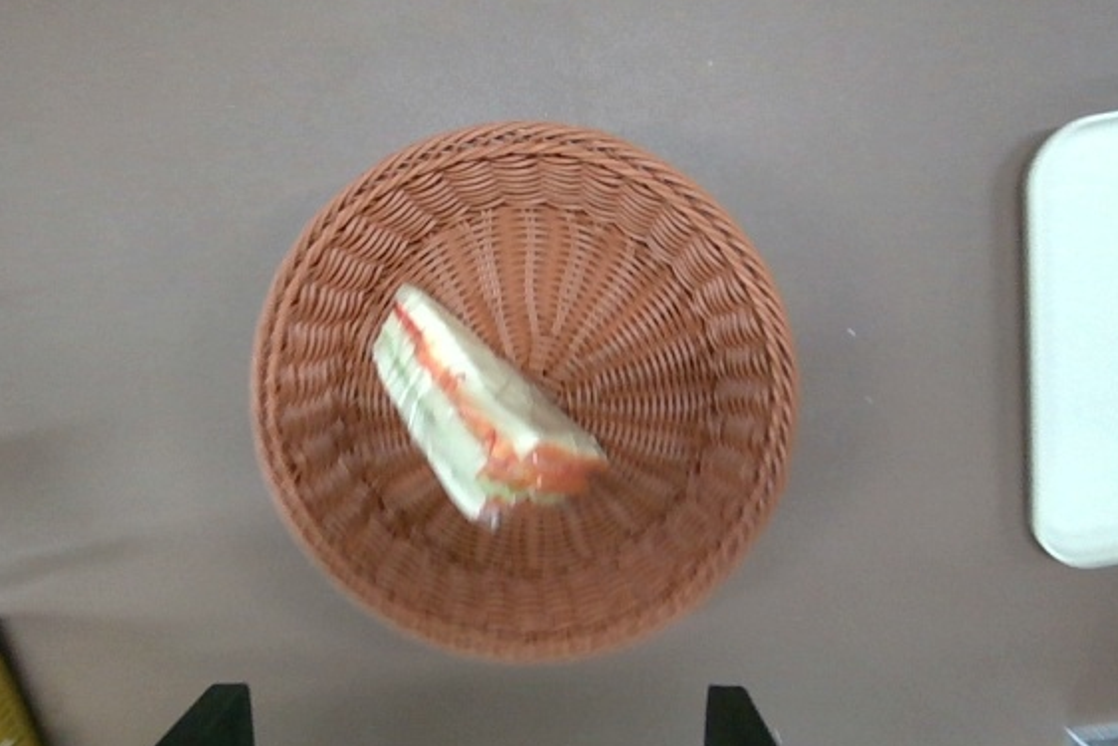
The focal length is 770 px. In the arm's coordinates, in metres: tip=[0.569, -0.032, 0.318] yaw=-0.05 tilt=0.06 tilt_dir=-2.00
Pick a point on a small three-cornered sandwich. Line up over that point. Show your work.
Small three-cornered sandwich: pixel (480, 430)
Going straight down, the gripper lands at: (522, 470)
Offset right in the picture ≈ -0.020 m
Offset up in the picture ≈ 0.017 m
Picture right, in the arm's axes = (cos(yaw), sin(yaw)) = (cos(-0.05), sin(-0.05)) = (0.999, -0.050)
Picture up, in the arm's axes = (-sin(yaw), cos(yaw)) = (0.050, 0.999)
Move = offset right · picture right + offset up · picture up = -0.020 · (0.999, -0.050) + 0.017 · (0.050, 0.999) = (-0.019, 0.018) m
Goal = tip + move = (0.569, -0.032) + (-0.019, 0.018) = (0.550, -0.014) m
Length of the move = √((-0.019)² + 0.018²) = 0.026 m
Lined up before the move (within 0.02 m)? 0.026 ≥ 0.02, so no
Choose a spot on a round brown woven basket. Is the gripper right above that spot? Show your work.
Round brown woven basket: pixel (697, 261)
Going straight down, the gripper lands at: (522, 470)
Offset right in the picture ≈ 0.091 m
Offset up in the picture ≈ 0.094 m
Picture right, in the arm's axes = (cos(yaw), sin(yaw)) = (cos(-0.05), sin(-0.05)) = (0.999, -0.050)
Picture up, in the arm's axes = (-sin(yaw), cos(yaw)) = (0.050, 0.999)
Move = offset right · picture right + offset up · picture up = 0.091 · (0.999, -0.050) + 0.094 · (0.050, 0.999) = (0.096, 0.089) m
Goal = tip + move = (0.569, -0.032) + (0.096, 0.089) = (0.665, 0.057) m
Length of the move = √(0.096² + 0.089²) = 0.131 m
Lined up (within 0.02 m)? 0.131 ≥ 0.02, so no
